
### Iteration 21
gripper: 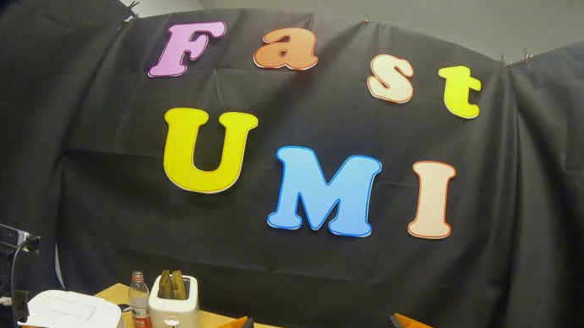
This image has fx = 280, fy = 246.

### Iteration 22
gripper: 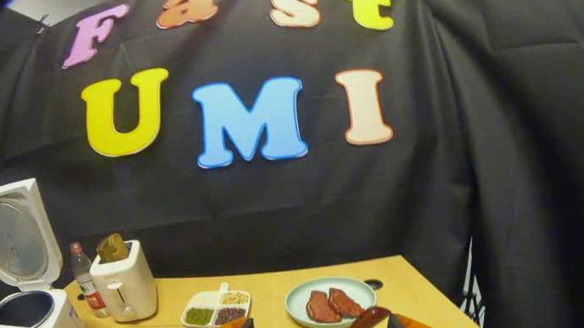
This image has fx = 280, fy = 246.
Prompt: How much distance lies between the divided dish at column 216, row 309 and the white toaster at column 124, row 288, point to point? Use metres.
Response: 0.220

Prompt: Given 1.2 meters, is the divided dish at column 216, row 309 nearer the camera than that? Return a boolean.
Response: true

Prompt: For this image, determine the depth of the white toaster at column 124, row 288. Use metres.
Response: 0.449

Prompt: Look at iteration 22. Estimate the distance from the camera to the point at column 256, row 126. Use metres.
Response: 0.832

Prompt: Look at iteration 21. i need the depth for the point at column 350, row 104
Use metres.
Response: 0.906

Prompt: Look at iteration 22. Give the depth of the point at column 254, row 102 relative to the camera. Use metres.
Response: 0.833

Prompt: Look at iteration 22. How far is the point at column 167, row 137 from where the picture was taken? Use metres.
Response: 0.789

